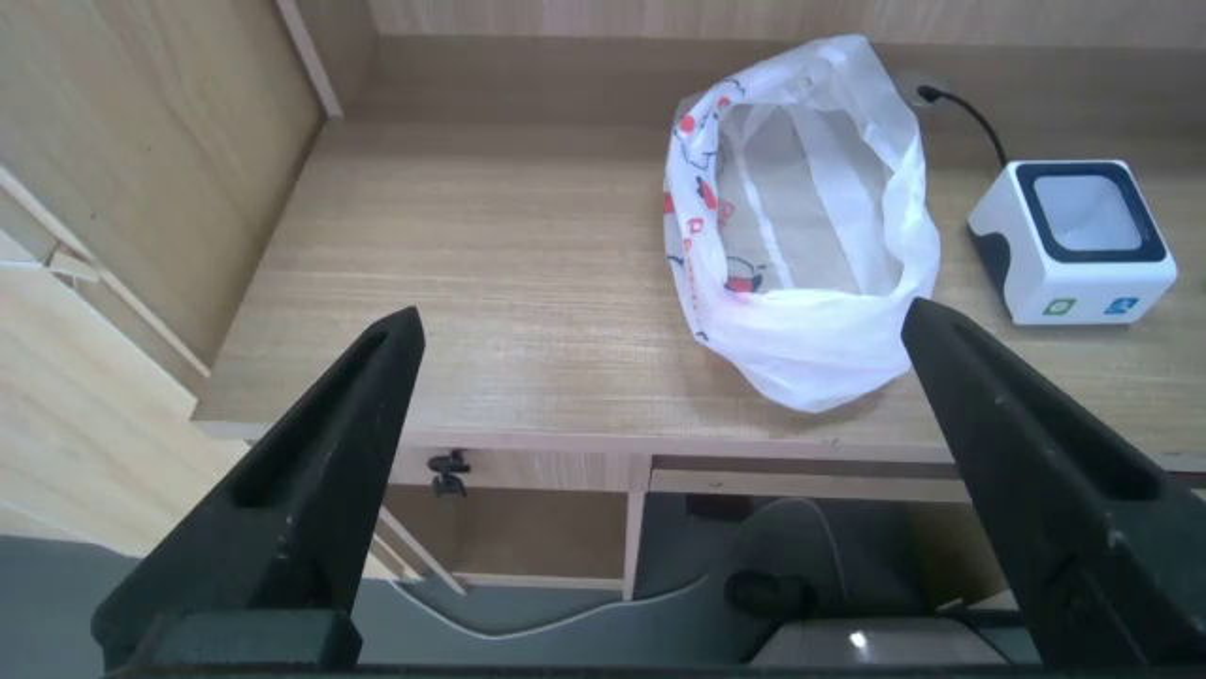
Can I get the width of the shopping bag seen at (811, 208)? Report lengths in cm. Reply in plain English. The true width of the shopping bag seen at (811, 208) is 21.0 centimeters.
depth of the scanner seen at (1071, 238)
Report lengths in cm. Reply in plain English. Along the camera's viewing axis, the scanner seen at (1071, 238) is 43.7 centimeters out.
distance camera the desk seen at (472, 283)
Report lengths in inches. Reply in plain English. Looking through the camera, the desk seen at (472, 283) is about 19.1 inches away.
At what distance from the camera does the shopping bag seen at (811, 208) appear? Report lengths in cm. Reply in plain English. The shopping bag seen at (811, 208) appears at a camera distance of 52.9 centimeters.
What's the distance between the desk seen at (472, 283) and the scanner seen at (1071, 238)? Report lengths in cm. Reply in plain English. Measured point to point, the desk seen at (472, 283) and the scanner seen at (1071, 238) are 43.3 centimeters apart.
